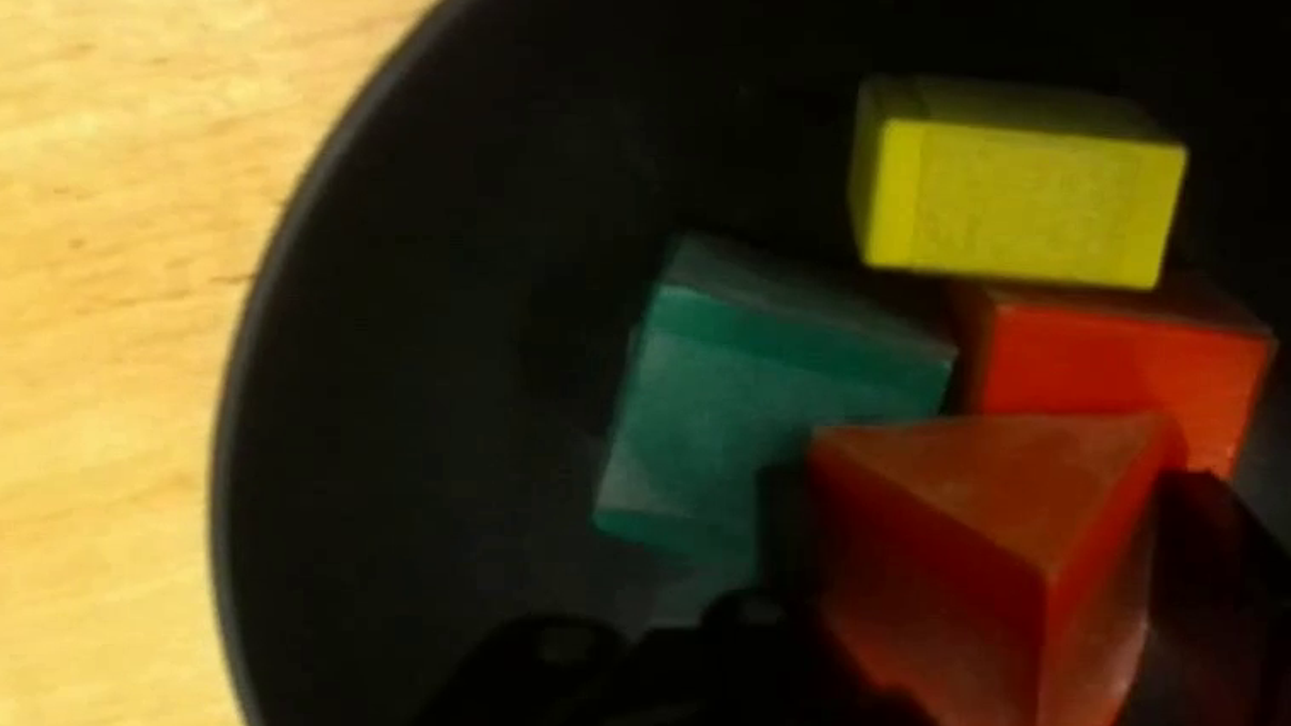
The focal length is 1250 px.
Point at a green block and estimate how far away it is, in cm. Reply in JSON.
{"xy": [780, 351], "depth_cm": 15.9}
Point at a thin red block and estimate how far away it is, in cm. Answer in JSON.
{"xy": [1075, 351], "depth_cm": 15.5}
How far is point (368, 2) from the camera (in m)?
0.17
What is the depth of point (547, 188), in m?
0.16
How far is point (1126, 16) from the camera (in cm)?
15.3
